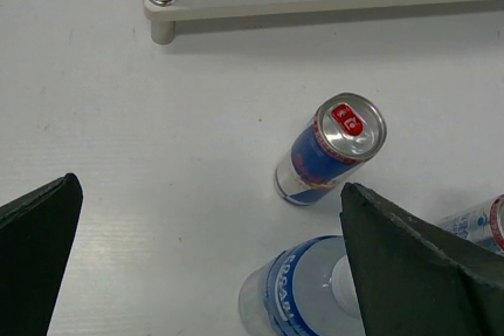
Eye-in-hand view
Before I do anything, I need to know how wide the can at pixel <344, 134> is.
Answer:
47 mm
Camera-to-can at pixel <344, 134> range?
Answer:
322 mm
I'm wondering how far the small bottle at pixel <297, 302> is from the can at pixel <344, 134>.
Answer:
127 mm
